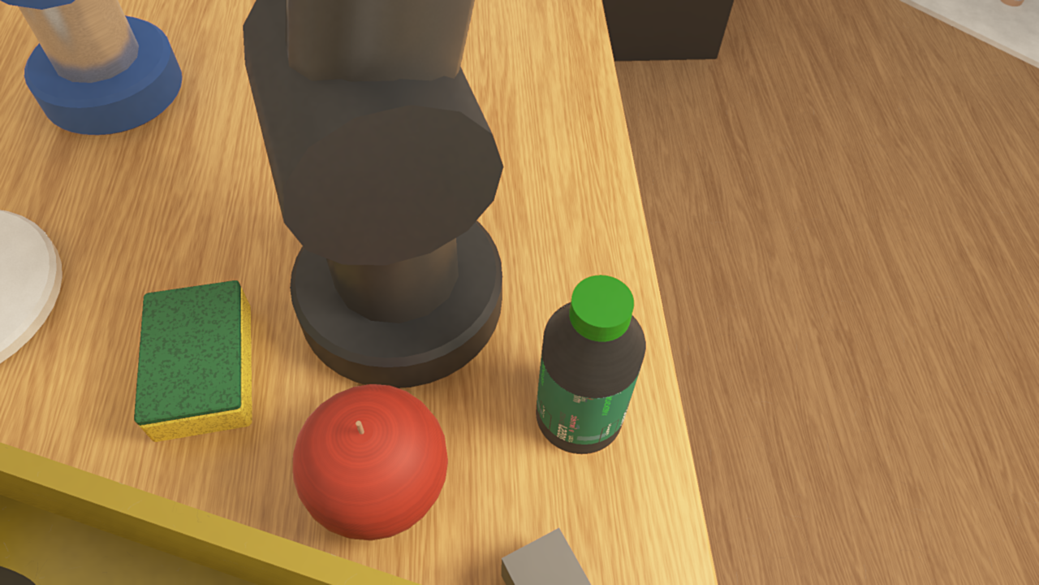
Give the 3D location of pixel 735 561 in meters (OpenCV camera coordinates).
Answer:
(0.289, 0.359, 1.036)

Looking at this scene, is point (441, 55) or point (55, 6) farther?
point (55, 6)

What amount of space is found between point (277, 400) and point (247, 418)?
2.3cm

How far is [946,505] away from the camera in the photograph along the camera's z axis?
3.566 ft

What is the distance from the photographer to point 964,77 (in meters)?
1.596

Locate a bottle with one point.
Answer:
(589,366)

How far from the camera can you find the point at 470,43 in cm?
66.1

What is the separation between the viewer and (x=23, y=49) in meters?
0.642

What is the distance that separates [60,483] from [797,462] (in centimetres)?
98.6

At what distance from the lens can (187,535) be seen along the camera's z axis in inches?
13.87

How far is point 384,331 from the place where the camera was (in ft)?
1.507

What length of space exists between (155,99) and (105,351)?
0.211m

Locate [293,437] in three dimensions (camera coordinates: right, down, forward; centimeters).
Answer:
(-13.3, 8.5, 45.8)

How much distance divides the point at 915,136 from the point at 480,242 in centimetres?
129.9

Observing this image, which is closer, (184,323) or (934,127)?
(184,323)

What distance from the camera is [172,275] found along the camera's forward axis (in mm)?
520

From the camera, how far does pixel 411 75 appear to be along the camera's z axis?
1.045 feet

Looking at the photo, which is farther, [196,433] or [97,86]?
[97,86]
